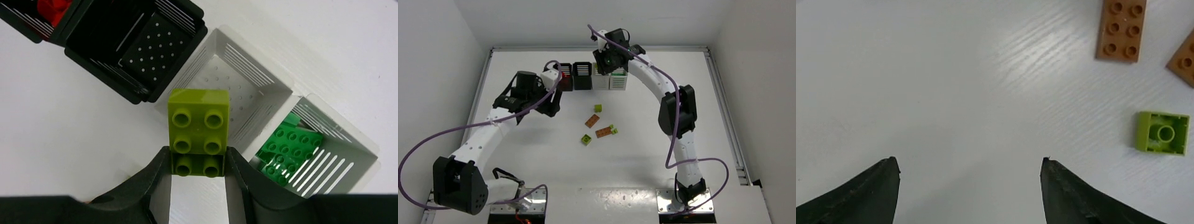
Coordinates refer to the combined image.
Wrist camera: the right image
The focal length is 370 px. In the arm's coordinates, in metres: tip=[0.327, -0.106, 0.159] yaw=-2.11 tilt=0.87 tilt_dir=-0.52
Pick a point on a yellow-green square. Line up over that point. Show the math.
Yellow-green square: at (1162, 132)
Going straight down, the gripper lands at: (980, 144)
Gap right in the picture ≈ 0.146 m
Gap up in the picture ≈ 0.008 m
Picture right, in the arm's axes = (cos(yaw), sin(yaw)) = (cos(-2.11), sin(-2.11)) = (-0.513, -0.858)
Picture up, in the arm's axes = (-sin(yaw), cos(yaw)) = (0.858, -0.513)
Move = gap right × picture right + gap up × picture up = 0.146 × (-0.513, -0.858) + 0.008 × (0.858, -0.513) = (-0.068, -0.129) m
Goal = tip + move = (0.327, -0.106) + (-0.068, -0.129) = (0.259, -0.235) m
Distance to move = √((-0.068)² + (-0.129)²) = 0.146 m
Already lined up (within 0.02 m)? 0.146 ≥ 0.02, so no
